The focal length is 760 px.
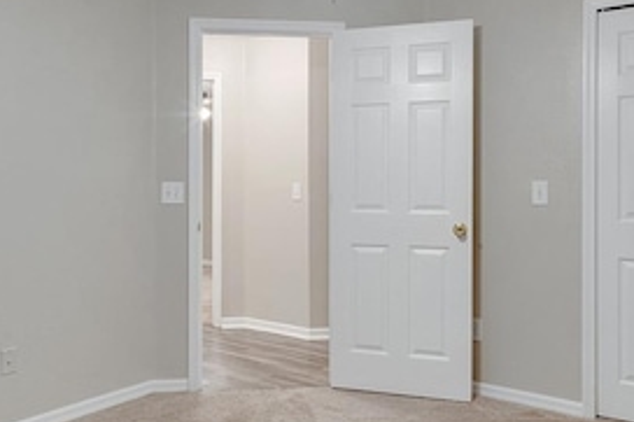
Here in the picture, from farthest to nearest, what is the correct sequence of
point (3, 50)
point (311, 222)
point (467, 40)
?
point (311, 222) > point (467, 40) > point (3, 50)

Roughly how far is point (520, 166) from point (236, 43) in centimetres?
274

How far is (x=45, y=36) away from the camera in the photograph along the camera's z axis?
3539 mm

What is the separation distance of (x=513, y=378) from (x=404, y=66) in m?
1.75

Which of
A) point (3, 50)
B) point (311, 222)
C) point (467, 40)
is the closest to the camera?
point (3, 50)

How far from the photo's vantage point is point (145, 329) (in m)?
4.15

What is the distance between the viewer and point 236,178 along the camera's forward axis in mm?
5970

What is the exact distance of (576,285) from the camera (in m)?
3.85

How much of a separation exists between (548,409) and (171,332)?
6.60ft

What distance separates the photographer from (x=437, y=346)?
411cm

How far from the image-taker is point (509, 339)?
411cm

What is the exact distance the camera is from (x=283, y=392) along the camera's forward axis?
4.20 metres

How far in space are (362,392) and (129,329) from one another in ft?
4.29

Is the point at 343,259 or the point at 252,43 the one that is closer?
the point at 343,259

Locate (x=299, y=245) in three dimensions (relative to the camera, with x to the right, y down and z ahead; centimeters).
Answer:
(-14, 25, 572)

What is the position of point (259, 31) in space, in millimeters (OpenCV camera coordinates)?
(-322, -1007, 4201)

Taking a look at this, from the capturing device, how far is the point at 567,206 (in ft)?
12.7

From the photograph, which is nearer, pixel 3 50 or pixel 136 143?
pixel 3 50

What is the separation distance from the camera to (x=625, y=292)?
3714 millimetres

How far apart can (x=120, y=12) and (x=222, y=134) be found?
7.01ft

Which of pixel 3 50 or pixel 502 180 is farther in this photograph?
pixel 502 180

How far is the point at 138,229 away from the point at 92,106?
2.35 ft

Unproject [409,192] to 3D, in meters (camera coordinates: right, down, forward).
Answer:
(0.49, -0.11, 4.14)
